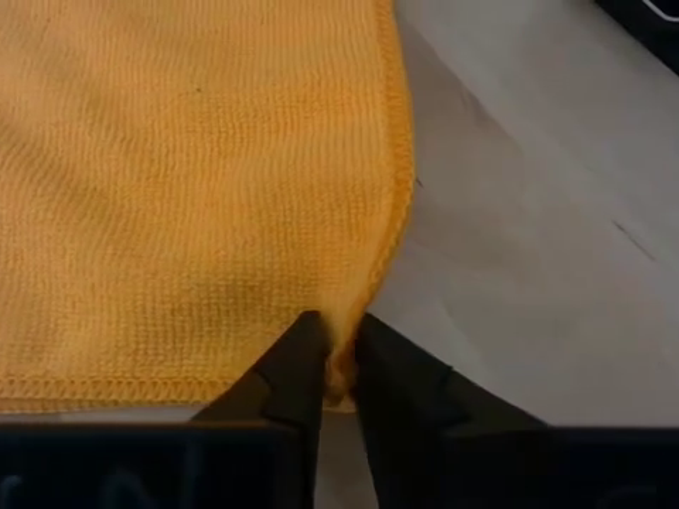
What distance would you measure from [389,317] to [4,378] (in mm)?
94

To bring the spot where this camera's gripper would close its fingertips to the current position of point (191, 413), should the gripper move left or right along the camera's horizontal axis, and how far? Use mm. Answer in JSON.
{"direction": "left", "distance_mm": 37}

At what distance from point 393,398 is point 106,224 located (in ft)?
0.279

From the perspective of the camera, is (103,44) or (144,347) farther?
(103,44)

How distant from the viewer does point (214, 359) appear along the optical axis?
0.106 m

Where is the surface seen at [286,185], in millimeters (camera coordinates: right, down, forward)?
(-14, -18, 118)

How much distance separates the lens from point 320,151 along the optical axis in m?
0.122

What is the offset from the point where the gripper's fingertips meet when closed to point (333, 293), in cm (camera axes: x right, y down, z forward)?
(-0.3, -1.1, 0.2)

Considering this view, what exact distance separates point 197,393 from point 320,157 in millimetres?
67

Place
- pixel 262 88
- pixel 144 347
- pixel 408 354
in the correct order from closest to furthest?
pixel 408 354 < pixel 144 347 < pixel 262 88

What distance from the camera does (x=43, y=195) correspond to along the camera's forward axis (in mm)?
114

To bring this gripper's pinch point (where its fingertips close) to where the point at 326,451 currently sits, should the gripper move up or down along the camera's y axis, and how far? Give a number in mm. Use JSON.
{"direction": "down", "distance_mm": 26}

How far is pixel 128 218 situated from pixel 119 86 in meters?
0.041

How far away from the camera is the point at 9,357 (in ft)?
0.336

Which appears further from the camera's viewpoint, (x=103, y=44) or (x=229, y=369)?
(x=103, y=44)

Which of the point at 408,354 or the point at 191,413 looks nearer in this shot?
the point at 408,354

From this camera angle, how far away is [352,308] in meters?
0.107

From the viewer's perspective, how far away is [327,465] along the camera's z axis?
0.107 metres

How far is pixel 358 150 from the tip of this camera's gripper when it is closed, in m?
0.049

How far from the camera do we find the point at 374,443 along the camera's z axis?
3.45 inches

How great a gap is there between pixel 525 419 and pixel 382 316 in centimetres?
5.8

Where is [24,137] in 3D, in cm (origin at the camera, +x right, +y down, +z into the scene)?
(-8.7, -3.2, 11.9)

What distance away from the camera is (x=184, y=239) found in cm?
11.4

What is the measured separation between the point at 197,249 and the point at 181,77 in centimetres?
5.4

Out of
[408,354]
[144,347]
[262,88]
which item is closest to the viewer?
[408,354]

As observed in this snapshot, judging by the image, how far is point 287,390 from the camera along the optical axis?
67 millimetres

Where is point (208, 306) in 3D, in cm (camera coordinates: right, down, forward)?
(-3.2, 1.3, 10.9)
